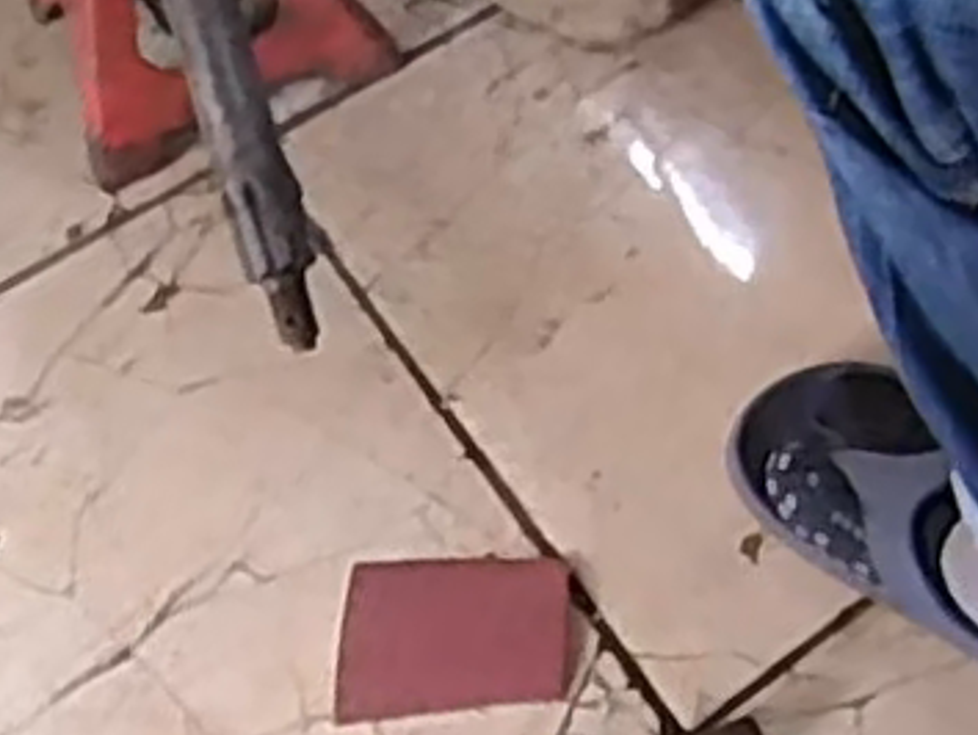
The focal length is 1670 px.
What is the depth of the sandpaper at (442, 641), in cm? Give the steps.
Edges: (336, 646), (582, 635)
Physical span: about 11.1 cm
Apparent span = sqrt((582 - 336)^2 + (646 - 635)^2) = 246 px
Distance = focal length * physical span / apparent span = 1670 * 11.1 / 246 = 75.4 cm
